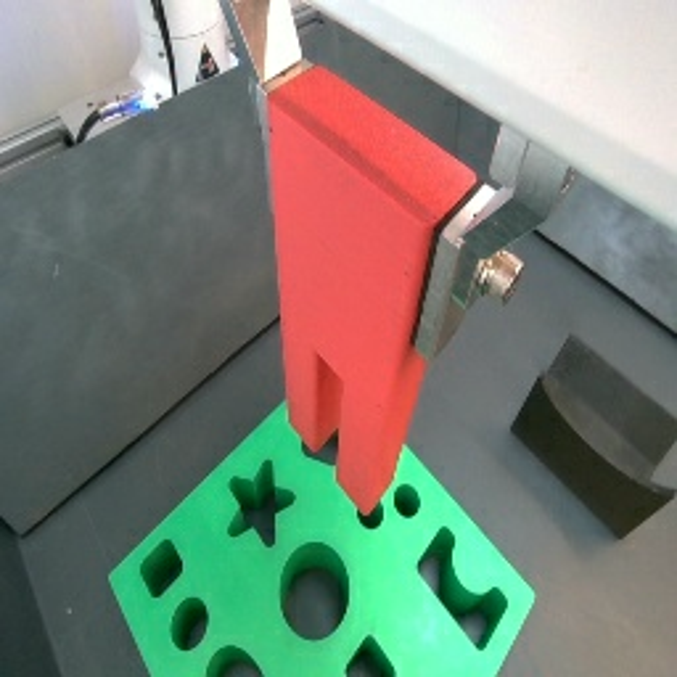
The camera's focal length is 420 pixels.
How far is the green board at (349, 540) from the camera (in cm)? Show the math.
Physical size ≈ 27.3 cm
Edge pixels: (144, 540), (487, 540)
Size in the image = 487 − 144 = 343 px
Depth = focal length × physical size ÷ size in the image = 420 × 27.3 ÷ 343 = 33.4 cm
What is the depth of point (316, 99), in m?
0.13
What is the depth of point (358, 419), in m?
0.18
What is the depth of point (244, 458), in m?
0.36
